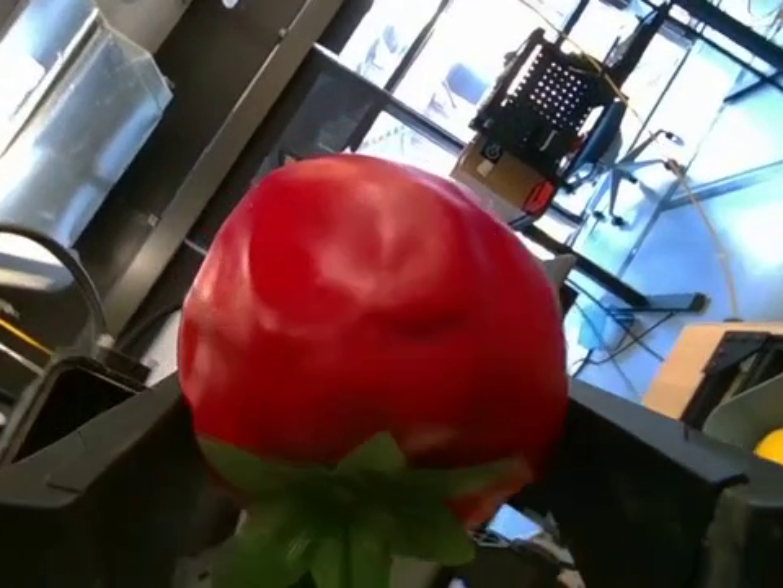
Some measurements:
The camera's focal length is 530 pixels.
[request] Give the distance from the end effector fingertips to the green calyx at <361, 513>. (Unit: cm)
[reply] 3.0 centimetres.
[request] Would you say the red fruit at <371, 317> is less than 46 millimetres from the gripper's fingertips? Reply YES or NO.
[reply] YES.
